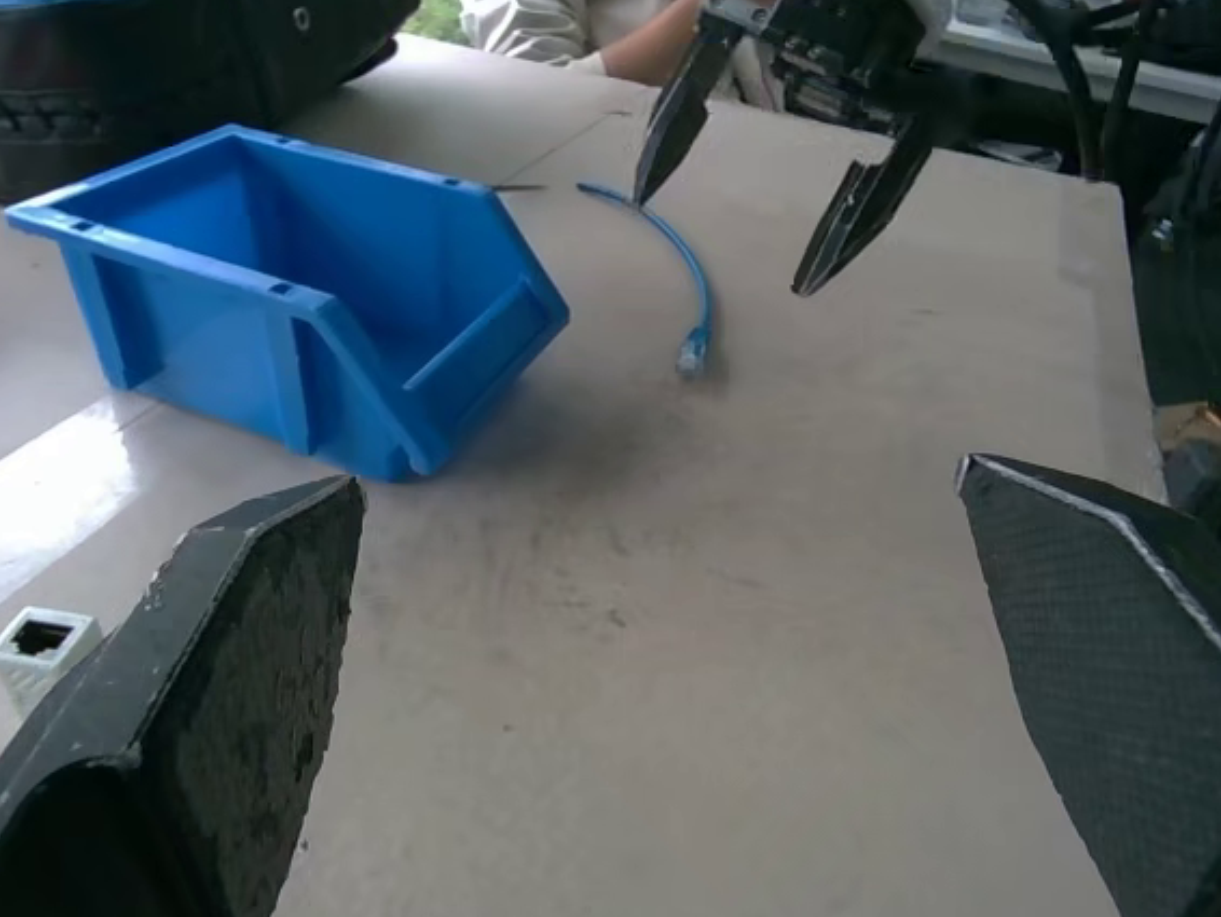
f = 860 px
### Of the two, the coupler at (33, 639) and the bin at (287, 307), which one is farther back?
bin

### Give the true size of the bin at (287, 307) along its longest axis. [cm] Digits only.
18.7

### How far off is the bin at (287, 307) from the coupler at (33, 639) in cm? Digits only.
11.5

